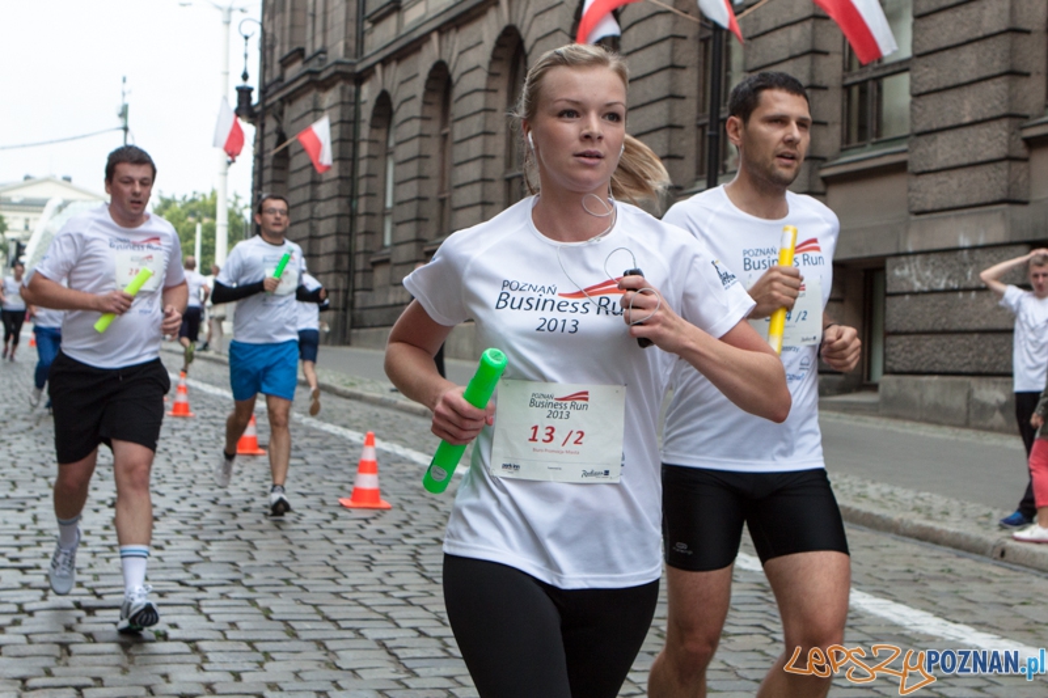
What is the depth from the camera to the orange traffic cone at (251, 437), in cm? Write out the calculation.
Opposite edges: (251, 415), (251, 455)
Physical span across the line of sight ≈ 35.2 cm
Apparent span = 455 − 415 = 40 px
Focal length ≈ 1360 px
Depth = focal length × physical span / apparent span = 1360 × 35.2 / 40 = 1196.8 cm
